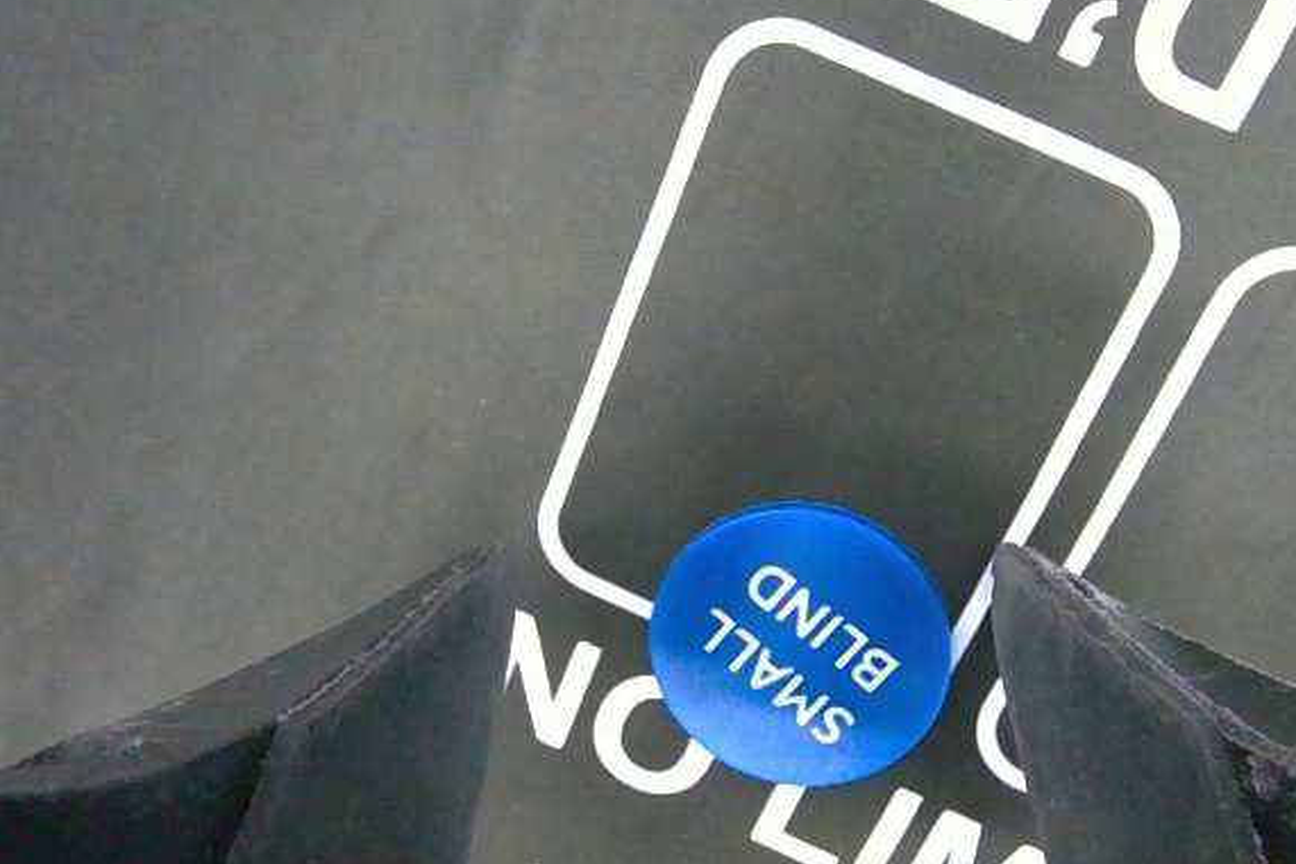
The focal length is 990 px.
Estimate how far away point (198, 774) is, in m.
0.07
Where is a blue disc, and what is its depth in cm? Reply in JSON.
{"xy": [800, 622], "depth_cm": 15.5}
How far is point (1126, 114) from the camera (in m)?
0.13
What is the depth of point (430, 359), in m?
0.16
